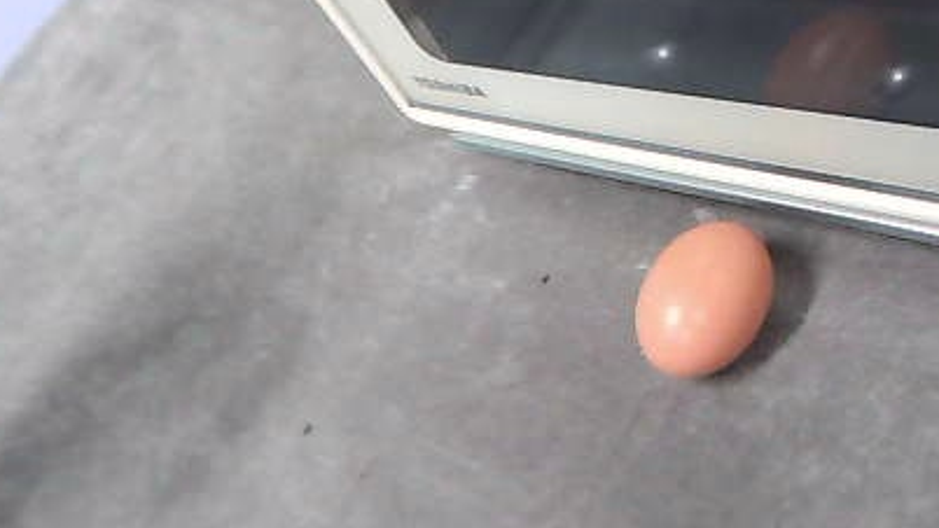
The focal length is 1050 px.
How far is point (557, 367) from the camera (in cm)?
40.7
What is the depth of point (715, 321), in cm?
35.1
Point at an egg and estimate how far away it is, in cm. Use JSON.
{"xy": [711, 286], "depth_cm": 35.4}
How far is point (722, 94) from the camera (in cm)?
35.0
